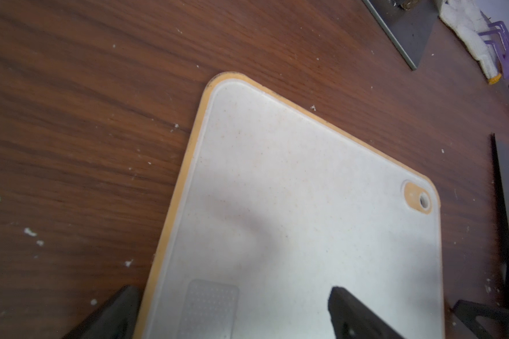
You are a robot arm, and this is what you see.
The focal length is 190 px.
Q: to get to the board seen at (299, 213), which way does the gripper go and how far on each axis
Tell me briefly.
A: Go 4.6 centimeters right, 0.5 centimeters up and 4.8 centimeters forward.
